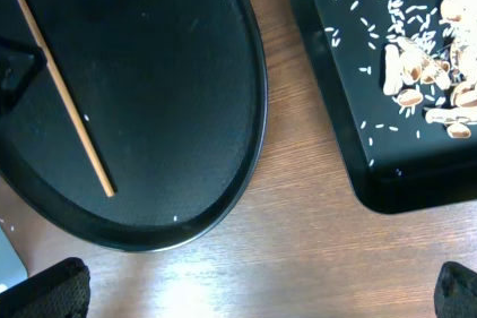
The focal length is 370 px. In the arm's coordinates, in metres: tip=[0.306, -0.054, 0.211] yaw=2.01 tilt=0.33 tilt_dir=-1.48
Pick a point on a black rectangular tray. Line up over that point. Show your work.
Black rectangular tray: pixel (413, 173)
Spot straight below the gripper: (343, 110)
Error right in the picture ~ 0.057 m
Error up in the picture ~ -0.049 m
Picture right, in the arm's axes = (cos(yaw), sin(yaw)) = (cos(2.01), sin(2.01)) = (-0.425, 0.905)
Picture up, in the arm's axes = (-sin(yaw), cos(yaw)) = (-0.905, -0.425)
Move = error right * picture right + error up * picture up = 0.057 * (-0.425, 0.905) + (-0.049) * (-0.905, -0.425) = (0.020, 0.072) m
Goal = tip + move = (0.306, -0.054) + (0.020, 0.072) = (0.326, 0.018) m
Distance to move = sqrt(0.020**2 + 0.072**2) = 0.075 m
Already lined up (within 0.02 m)? 0.075 >= 0.02, so no
